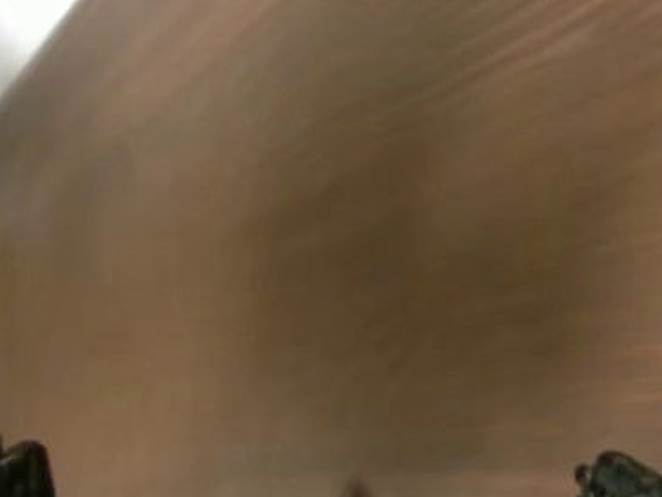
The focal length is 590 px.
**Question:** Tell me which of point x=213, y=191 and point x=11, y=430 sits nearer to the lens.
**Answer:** Point x=213, y=191.

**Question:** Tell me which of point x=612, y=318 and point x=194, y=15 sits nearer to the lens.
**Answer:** Point x=612, y=318.

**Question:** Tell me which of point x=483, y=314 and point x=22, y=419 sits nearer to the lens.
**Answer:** Point x=483, y=314.

